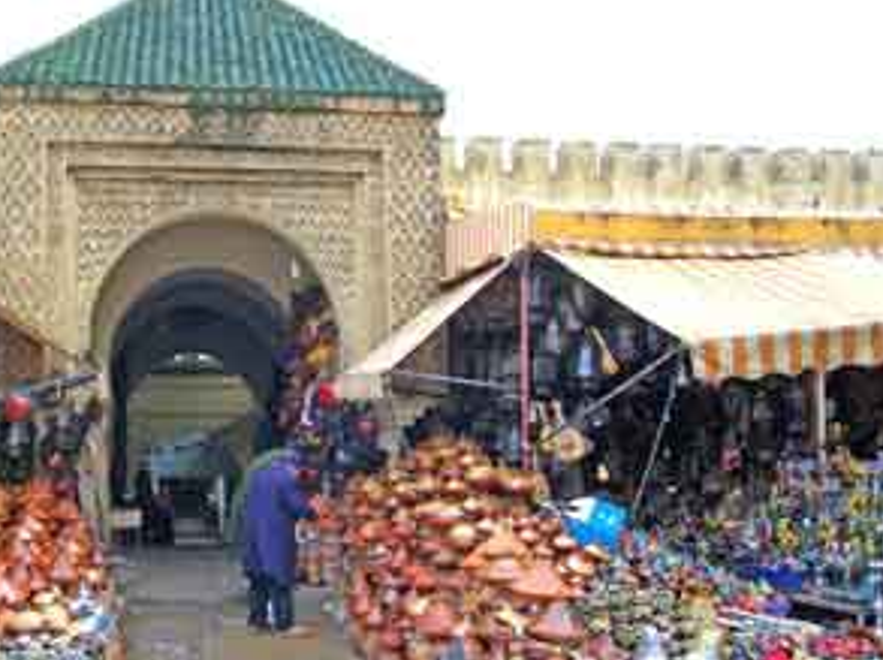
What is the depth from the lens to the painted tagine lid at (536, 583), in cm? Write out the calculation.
Opposite edges: (508, 587), (570, 587)
Real size across the line of sight ≈ 26.9 cm
Apparent size = 570 − 508 = 62 px
Focal length ≈ 1350 px
Depth = focal length × real size / apparent size = 1350 × 26.9 / 62 = 585.7 cm
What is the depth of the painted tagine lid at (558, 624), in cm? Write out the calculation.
Opposite edges: (528, 629), (581, 629)
Real size across the line of sight ≈ 22.3 cm
Apparent size = 581 − 528 = 53 px
Depth = focal length × real size / apparent size = 1350 × 22.3 / 53 = 568.0 cm
